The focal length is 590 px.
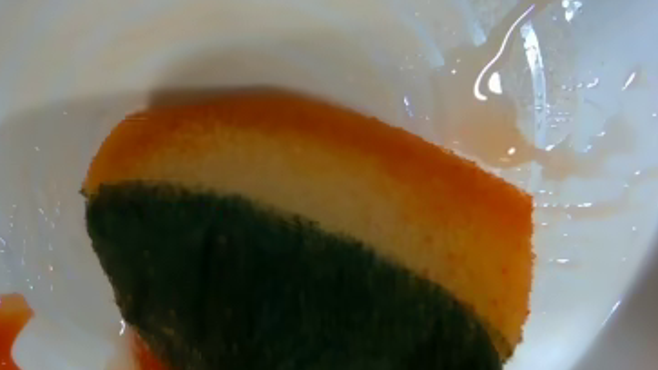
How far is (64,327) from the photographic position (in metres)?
0.102

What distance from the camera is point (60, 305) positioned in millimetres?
101

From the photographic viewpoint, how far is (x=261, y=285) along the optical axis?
87mm

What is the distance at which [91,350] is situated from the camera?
4.08 inches

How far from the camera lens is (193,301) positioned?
0.087 metres

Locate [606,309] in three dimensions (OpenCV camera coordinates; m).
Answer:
(0.058, 0.027, 0.134)

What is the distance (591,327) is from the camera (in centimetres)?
13.4

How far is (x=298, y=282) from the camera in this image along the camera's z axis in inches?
3.43

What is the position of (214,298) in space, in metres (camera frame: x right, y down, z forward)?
(-0.017, 0.017, 0.087)

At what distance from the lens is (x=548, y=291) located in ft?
0.417

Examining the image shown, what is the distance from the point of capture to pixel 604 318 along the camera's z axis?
13.5cm
